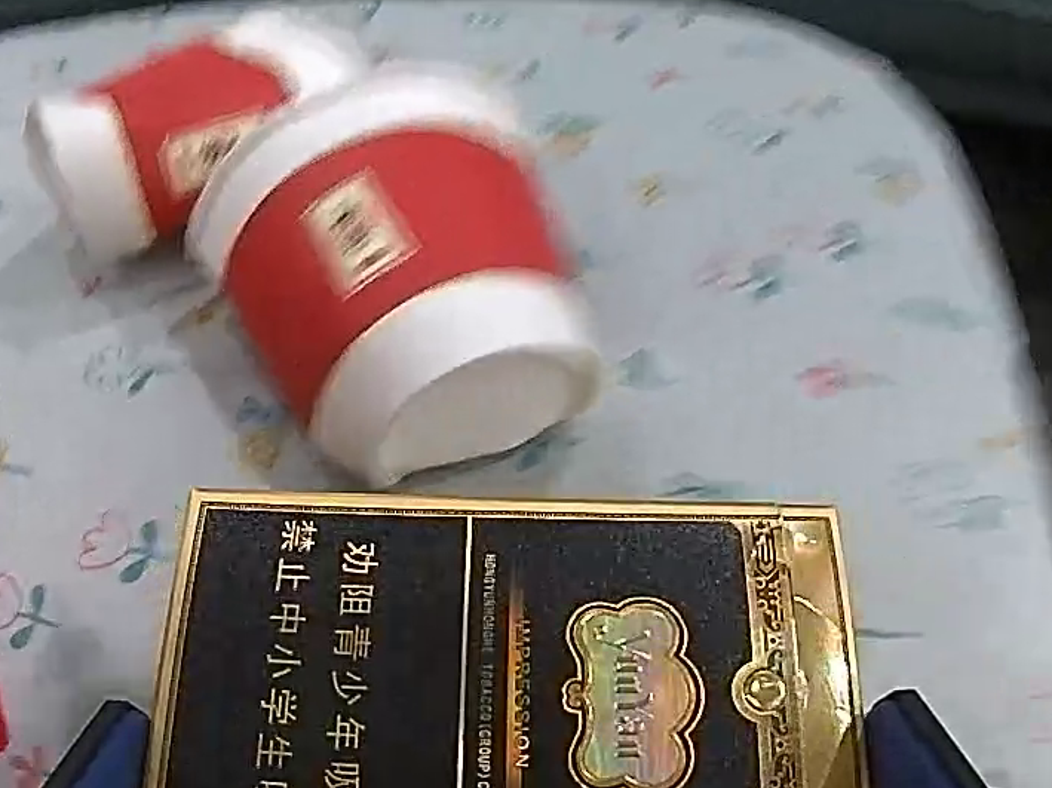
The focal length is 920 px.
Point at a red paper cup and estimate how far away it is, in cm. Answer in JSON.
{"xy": [379, 238], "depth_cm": 17.8}
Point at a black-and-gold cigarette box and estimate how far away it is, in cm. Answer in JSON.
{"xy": [413, 699], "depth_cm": 11.0}
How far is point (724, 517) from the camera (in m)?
0.122
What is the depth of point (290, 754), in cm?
10.6
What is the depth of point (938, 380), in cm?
20.2
